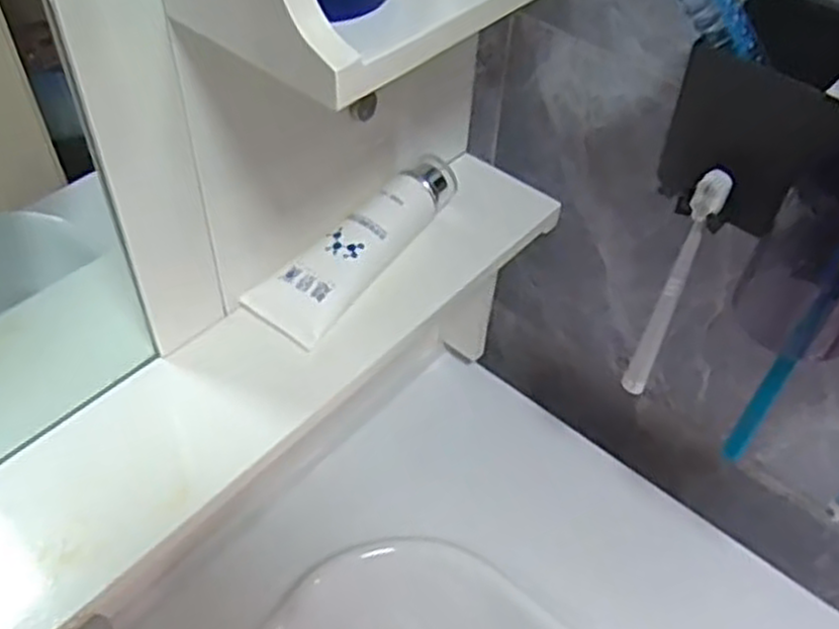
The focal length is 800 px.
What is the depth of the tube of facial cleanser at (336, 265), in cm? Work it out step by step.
Edges: (271, 326), (439, 158)
Real span across the view ~ 15.5 cm
Apparent span = sqrt((439 - 271)**2 + (326 - 158)**2) = 238 px
Distance = focal length * real span / apparent span = 800 * 15.5 / 238 = 52.1 cm
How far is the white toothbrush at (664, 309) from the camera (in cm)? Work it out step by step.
Edges: (721, 168), (625, 389)
Real span across the view ~ 15.0 cm
Apparent span = sqrt((721 - 625)**2 + (389 - 168)**2) = 241 px
Distance = focal length * real span / apparent span = 800 * 15.0 / 241 = 49.8 cm
